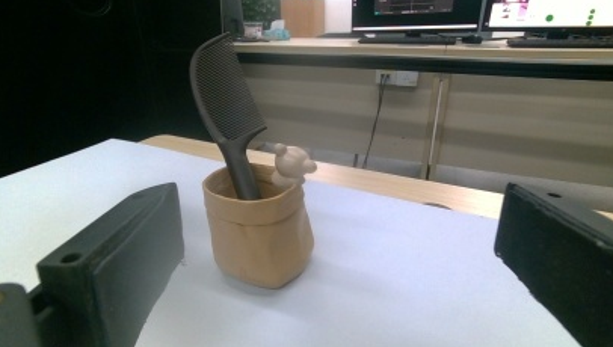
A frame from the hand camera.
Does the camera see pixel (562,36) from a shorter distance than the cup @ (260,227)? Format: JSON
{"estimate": false}
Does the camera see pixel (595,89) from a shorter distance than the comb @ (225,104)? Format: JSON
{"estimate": false}
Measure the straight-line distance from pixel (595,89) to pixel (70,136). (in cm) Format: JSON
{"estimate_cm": 190.7}
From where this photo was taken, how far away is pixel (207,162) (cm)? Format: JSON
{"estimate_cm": 48.1}
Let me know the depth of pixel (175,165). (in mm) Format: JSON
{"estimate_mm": 473}
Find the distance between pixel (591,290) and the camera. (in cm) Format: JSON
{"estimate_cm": 6.4}
